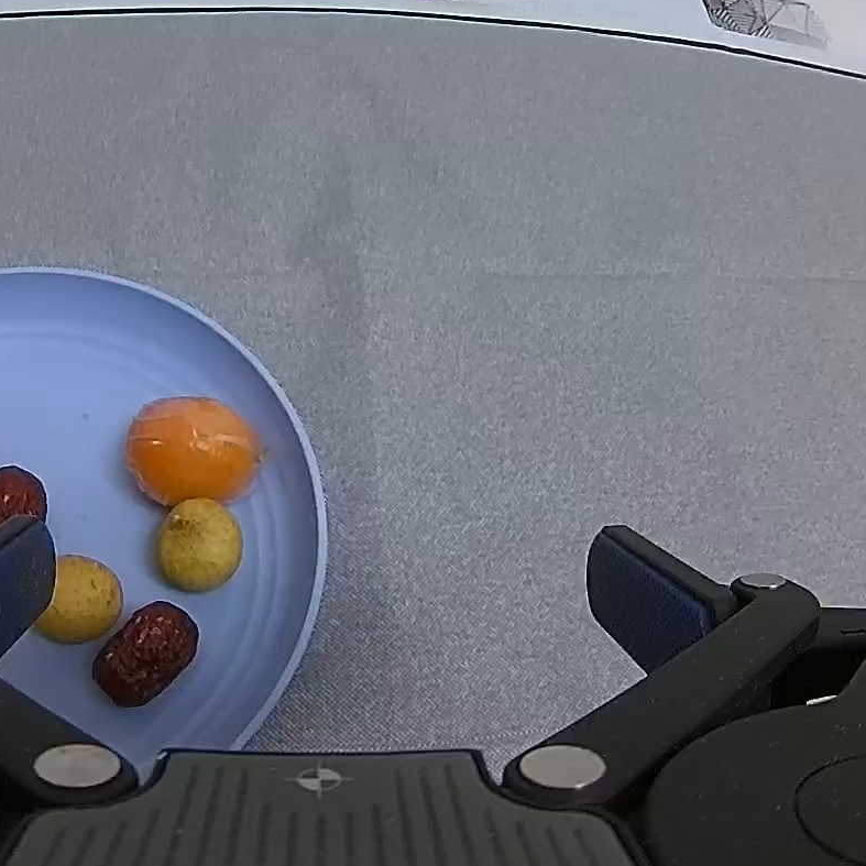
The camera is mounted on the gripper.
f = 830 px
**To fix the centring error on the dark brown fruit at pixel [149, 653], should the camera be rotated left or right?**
left

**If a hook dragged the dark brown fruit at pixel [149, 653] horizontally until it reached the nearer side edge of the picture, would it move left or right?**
left

